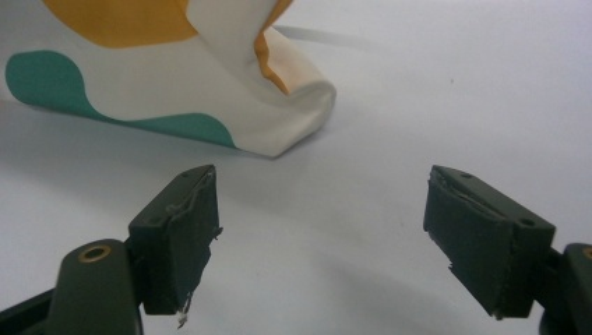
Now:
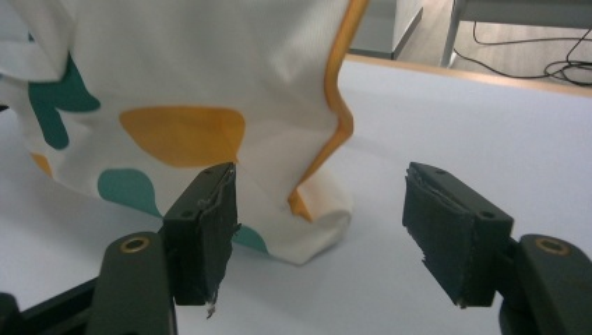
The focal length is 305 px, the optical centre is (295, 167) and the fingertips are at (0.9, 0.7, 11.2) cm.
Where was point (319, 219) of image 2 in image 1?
[295, 92]
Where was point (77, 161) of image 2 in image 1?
out of view
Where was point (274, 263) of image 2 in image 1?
[242, 157]
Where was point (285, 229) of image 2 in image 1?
[253, 114]
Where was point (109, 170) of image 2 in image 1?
[19, 55]
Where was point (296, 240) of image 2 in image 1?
[268, 128]
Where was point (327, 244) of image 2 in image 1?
[307, 132]
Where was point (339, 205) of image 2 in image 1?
[320, 78]
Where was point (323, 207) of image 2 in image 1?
[299, 78]
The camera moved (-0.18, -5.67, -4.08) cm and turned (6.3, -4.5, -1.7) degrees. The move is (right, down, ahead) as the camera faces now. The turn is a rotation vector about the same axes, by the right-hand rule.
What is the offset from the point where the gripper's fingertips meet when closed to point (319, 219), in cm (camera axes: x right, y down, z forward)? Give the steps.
Match in image 1: (295, 92)
Lens distortion: small
With the camera's turn undone = (295, 92) rotated by (-6.3, 4.5, 1.7) degrees = (320, 127)
Shift in y = 127 − 219 = -92 px
Pixels from centre = 127 − 167 = -40 px
Depth = (focal length × move down − pixels from centre × move ahead) ÷ shift = (305 × (-5.67) − (-40) × (-4.08)) ÷ (-92) = (-1729.35 − 163.2) ÷ (-92) = -1892.55 ÷ (-92) = 20.6 cm
Right of the camera = (x − centre x) × depth ÷ focal length = (319 − 295) × 20.6 ÷ 305 = 1.6 cm
Down from the camera = (y − centre y) × depth ÷ focal length = (219 − 167) × 20.6 ÷ 305 = 3.5 cm
From the fingertips = (right, down, depth) − fingertips = (1.6, 3.5, 20.6) − (0.9, 0.7, 11.2) = (0.7, 2.8, 9.4) cm
Is that point where the fingertips would close? no
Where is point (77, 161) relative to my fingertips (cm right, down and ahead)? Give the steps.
Match in image 1: out of view, so can't triangulate
Depth by eye ≈ 23.6 cm
Right of the camera ≈ -17.1 cm
Down from the camera ≈ -0.5 cm
From the fingertips = (right, down, depth) − fingertips = (-17.1, -0.5, 23.6) − (0.9, 0.7, 11.2) = (-18.0, -1.2, 12.4) cm
Is that point where the fingertips would close? no
